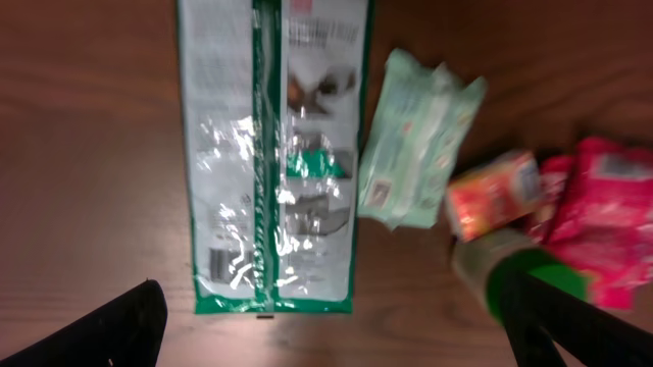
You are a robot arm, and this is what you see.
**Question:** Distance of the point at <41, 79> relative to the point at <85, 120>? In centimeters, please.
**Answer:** Approximately 3.8 cm.

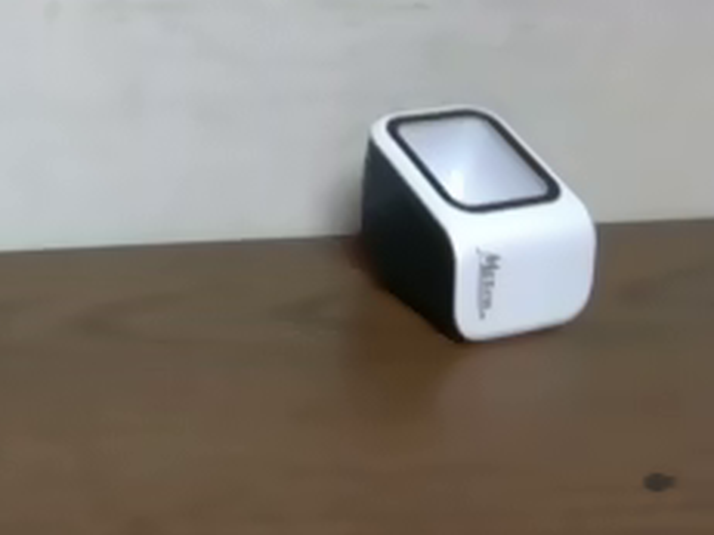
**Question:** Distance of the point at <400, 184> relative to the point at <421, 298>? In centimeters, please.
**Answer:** Approximately 6.2 cm.

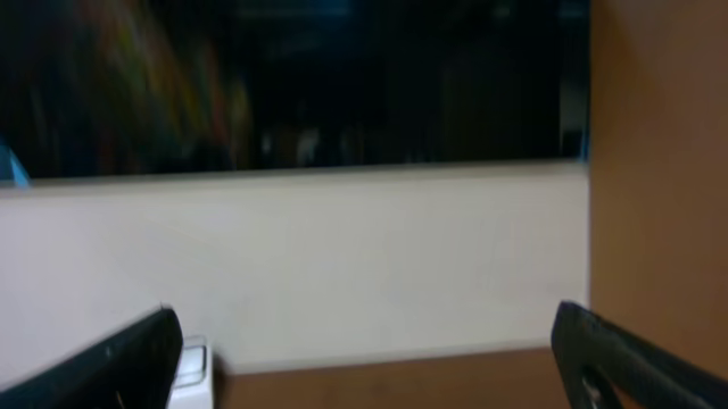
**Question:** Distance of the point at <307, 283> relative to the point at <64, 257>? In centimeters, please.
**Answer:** Approximately 43.9 cm.

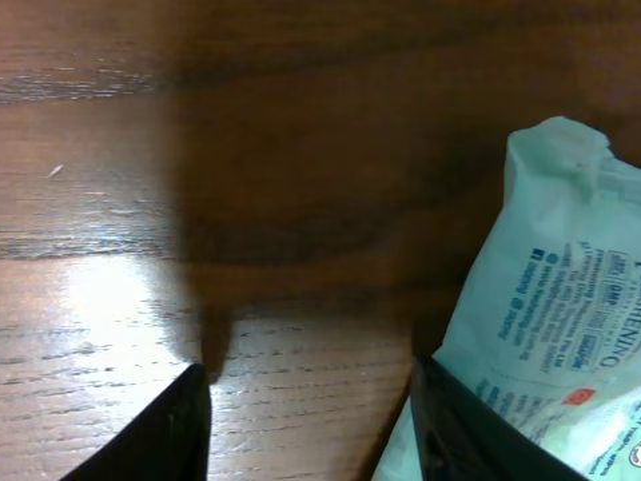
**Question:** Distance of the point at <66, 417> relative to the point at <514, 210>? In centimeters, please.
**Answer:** Approximately 10.9 cm.

